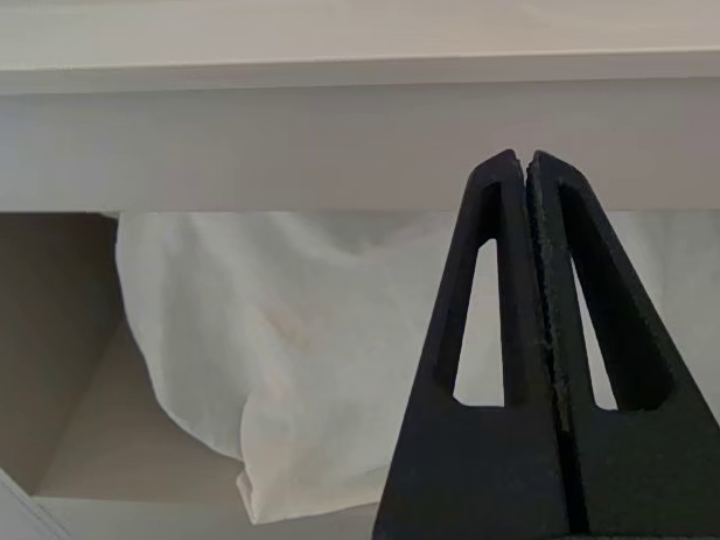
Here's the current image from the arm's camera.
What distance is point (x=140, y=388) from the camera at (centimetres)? 86.4 centimetres.
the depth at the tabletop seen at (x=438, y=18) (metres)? 0.347 metres.
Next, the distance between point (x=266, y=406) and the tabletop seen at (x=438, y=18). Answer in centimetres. 46.5 centimetres.
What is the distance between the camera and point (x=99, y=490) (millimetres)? 797 millimetres.
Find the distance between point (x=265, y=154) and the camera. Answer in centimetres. 39.3 centimetres.
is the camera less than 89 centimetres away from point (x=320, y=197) Yep.
